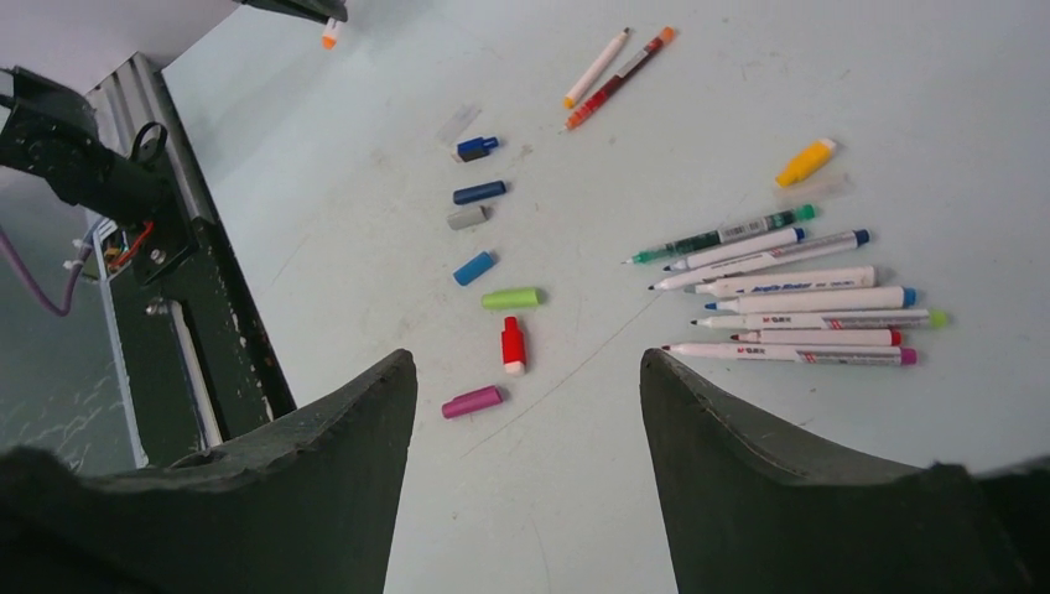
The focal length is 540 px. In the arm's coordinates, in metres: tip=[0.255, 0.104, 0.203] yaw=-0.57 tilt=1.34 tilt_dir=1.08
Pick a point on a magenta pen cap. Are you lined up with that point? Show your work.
Magenta pen cap: at (468, 402)
Going straight down, the gripper lands at: (634, 462)
Gap right in the image ≈ -0.106 m
Gap up in the image ≈ 0.043 m
Image right, in the arm's axes = (cos(yaw), sin(yaw)) = (cos(-0.57), sin(-0.57)) = (0.842, -0.540)
Image up, in the arm's axes = (-sin(yaw), cos(yaw)) = (0.540, 0.842)
Move = gap right × image right + gap up × image up = -0.106 × (0.842, -0.540) + 0.043 × (0.540, 0.842) = (-0.066, 0.093) m
Target = tip + move = (0.255, 0.104) + (-0.066, 0.093) = (0.189, 0.197) m
Distance to move = √((-0.066)² + 0.093²) = 0.114 m
Lined up (within 0.02 m)? 0.114 ≥ 0.02, so no
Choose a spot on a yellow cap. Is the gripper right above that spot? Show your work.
Yellow cap: at (811, 160)
Going straight down, the gripper lands at: (634, 462)
Gap right in the image ≈ 0.132 m
Gap up in the image ≈ 0.178 m
Image right, in the arm's axes = (cos(yaw), sin(yaw)) = (cos(-0.57), sin(-0.57)) = (0.842, -0.540)
Image up, in the arm's axes = (-sin(yaw), cos(yaw)) = (0.540, 0.842)
Move = gap right × image right + gap up × image up = 0.132 × (0.842, -0.540) + 0.178 × (0.540, 0.842) = (0.207, 0.079) m
Target = tip + move = (0.255, 0.104) + (0.207, 0.079) = (0.462, 0.183) m
Distance to move = √(0.207² + 0.079²) = 0.222 m
Lined up (within 0.02 m)? 0.222 ≥ 0.02, so no
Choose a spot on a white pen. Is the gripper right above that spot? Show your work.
White pen: at (828, 279)
Going straight down, the gripper lands at: (634, 462)
Gap right in the image ≈ 0.124 m
Gap up in the image ≈ 0.096 m
Image right, in the arm's axes = (cos(yaw), sin(yaw)) = (cos(-0.57), sin(-0.57)) = (0.842, -0.540)
Image up, in the arm's axes = (-sin(yaw), cos(yaw)) = (0.540, 0.842)
Move = gap right × image right + gap up × image up = 0.124 × (0.842, -0.540) + 0.096 × (0.540, 0.842) = (0.156, 0.014) m
Target = tip + move = (0.255, 0.104) + (0.156, 0.014) = (0.411, 0.118) m
Distance to move = √(0.156² + 0.014²) = 0.157 m
Lined up (within 0.02 m)? 0.157 ≥ 0.02, so no
